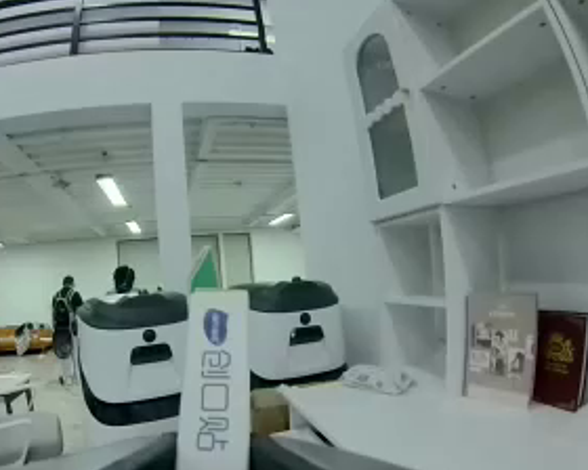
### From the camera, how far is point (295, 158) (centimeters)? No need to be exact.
I'd say 242 cm.

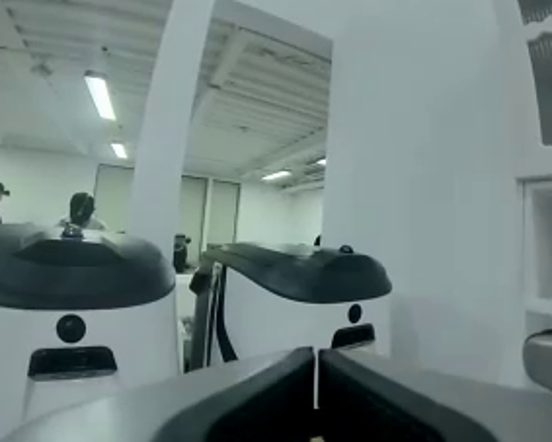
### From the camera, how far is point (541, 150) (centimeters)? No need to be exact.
I'd say 43 cm.

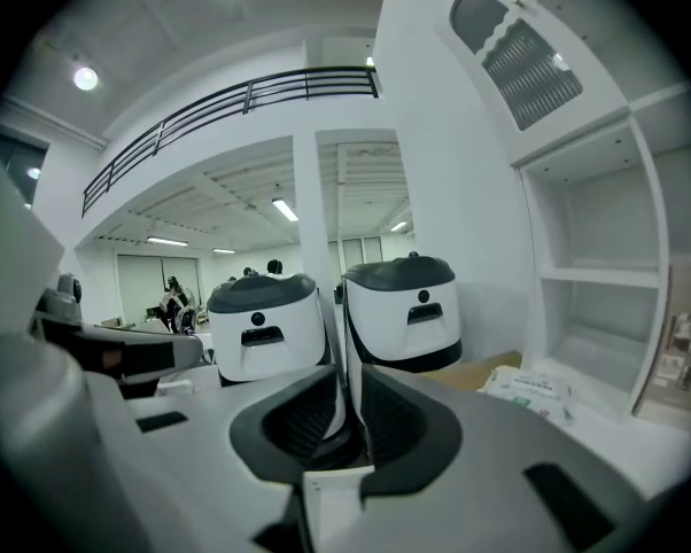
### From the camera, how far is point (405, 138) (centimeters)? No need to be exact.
I'd say 128 cm.

